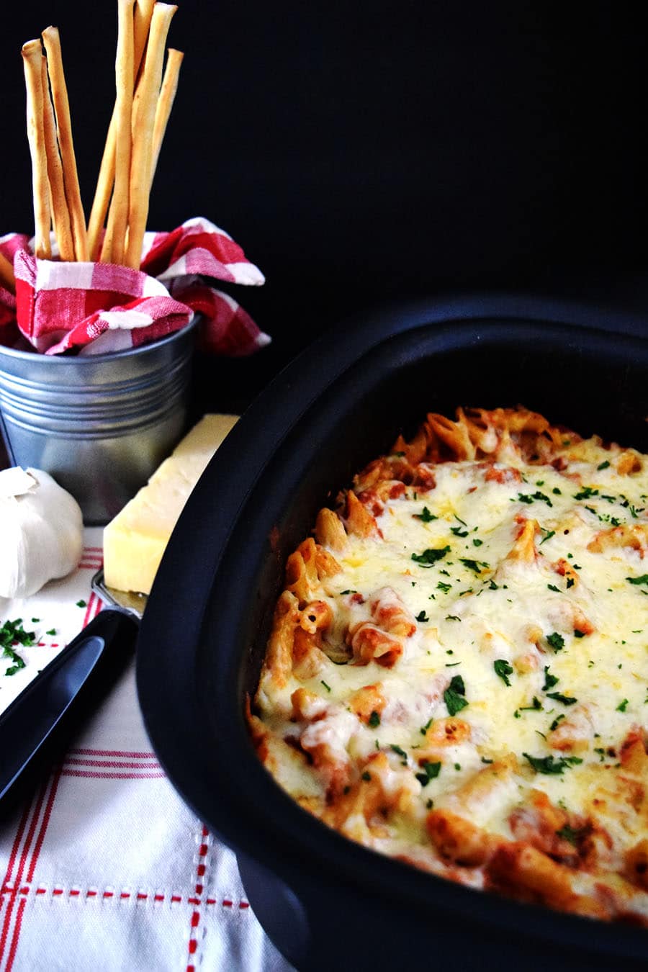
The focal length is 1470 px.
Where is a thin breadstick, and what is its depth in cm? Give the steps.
Position in the image: (65, 140)
Opposite edges: (50, 27), (83, 258)
Span in the image = √((83 − 50)² + (258 − 27)²) = 233 px
True span ≈ 11.3 cm
Depth = focal length × true span ÷ span in the image = 1470 × 11.3 ÷ 233 = 71.3 cm
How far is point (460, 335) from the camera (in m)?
0.74
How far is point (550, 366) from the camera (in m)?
0.74
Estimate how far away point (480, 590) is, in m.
0.65
